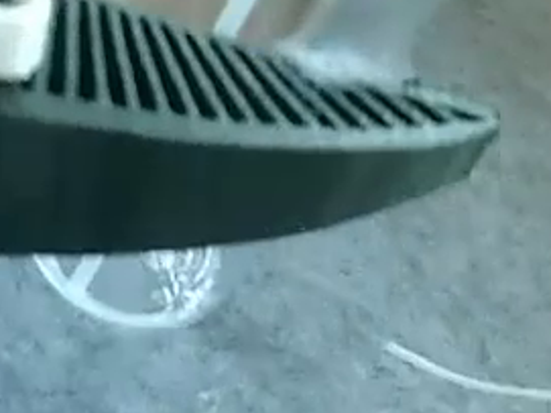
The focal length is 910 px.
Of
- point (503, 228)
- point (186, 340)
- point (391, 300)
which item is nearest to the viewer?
point (186, 340)

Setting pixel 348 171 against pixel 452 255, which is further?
pixel 452 255

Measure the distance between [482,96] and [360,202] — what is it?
31.9 centimetres

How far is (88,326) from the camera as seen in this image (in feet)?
0.90

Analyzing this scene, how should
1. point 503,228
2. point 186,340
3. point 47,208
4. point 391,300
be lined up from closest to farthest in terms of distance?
point 47,208
point 186,340
point 391,300
point 503,228

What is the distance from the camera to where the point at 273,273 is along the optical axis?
314 mm

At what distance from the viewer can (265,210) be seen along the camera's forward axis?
0.10m

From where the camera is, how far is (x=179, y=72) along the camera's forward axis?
0.342ft

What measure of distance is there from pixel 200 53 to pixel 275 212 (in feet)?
0.07

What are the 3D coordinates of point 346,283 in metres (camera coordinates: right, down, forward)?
(0.025, 0.027, 0.322)

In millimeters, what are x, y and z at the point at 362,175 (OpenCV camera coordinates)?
(10, -3, 110)

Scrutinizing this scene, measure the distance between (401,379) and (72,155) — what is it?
0.747 feet

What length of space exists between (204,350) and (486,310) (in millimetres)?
110

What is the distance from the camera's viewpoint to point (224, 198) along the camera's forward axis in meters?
0.10

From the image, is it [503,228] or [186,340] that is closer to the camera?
[186,340]

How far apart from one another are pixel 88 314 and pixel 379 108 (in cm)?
18.3

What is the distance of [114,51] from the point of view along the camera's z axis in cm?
10.1

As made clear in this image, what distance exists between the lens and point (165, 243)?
101 mm

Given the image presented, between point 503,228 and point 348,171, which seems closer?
point 348,171

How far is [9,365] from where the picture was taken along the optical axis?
0.26 m

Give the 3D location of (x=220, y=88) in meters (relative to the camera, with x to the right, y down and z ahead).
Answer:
(-0.006, -0.013, 0.104)

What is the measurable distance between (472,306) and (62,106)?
26.4 cm

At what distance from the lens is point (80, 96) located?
0.10 metres
